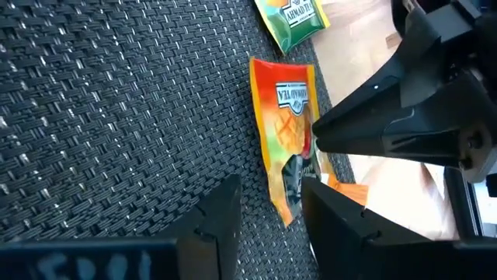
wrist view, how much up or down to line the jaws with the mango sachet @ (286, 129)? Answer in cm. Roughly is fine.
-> Up by 2 cm
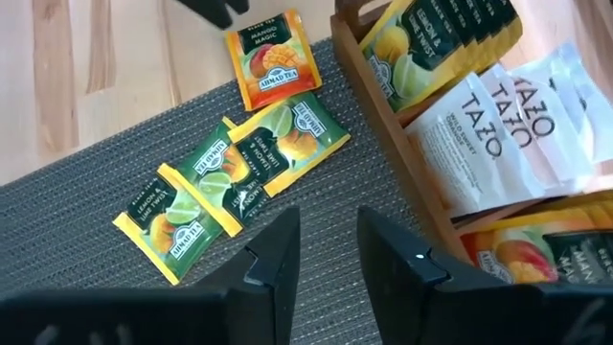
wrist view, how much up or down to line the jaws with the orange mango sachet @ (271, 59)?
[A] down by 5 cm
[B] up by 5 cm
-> B
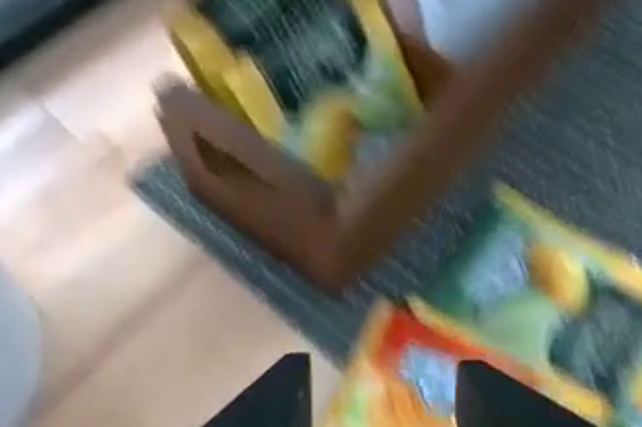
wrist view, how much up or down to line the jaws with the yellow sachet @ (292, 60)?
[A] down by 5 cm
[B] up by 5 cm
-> B
